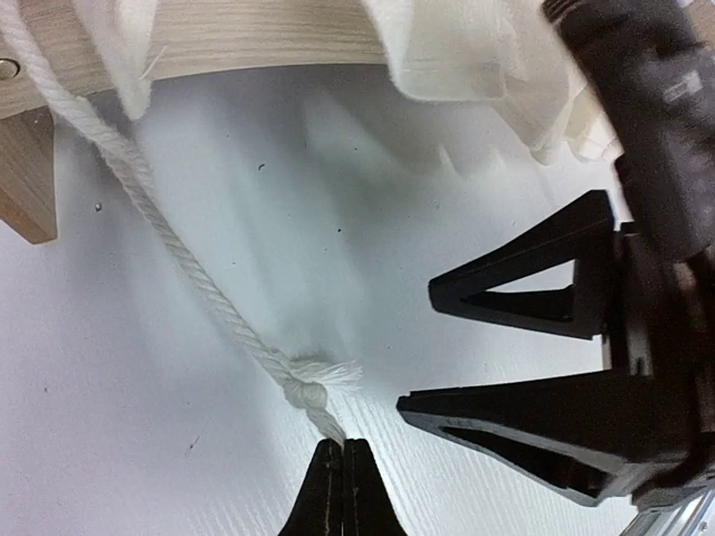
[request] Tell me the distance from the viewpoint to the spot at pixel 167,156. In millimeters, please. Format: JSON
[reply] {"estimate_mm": 170}
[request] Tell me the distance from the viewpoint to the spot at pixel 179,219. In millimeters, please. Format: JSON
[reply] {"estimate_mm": 165}
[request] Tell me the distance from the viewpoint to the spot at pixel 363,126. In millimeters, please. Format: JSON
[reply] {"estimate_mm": 204}
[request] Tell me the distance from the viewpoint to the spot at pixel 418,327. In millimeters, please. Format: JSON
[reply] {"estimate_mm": 184}
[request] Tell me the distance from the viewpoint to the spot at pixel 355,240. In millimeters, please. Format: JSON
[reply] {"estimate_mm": 186}
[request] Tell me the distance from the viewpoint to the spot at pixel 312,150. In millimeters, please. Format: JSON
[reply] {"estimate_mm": 191}
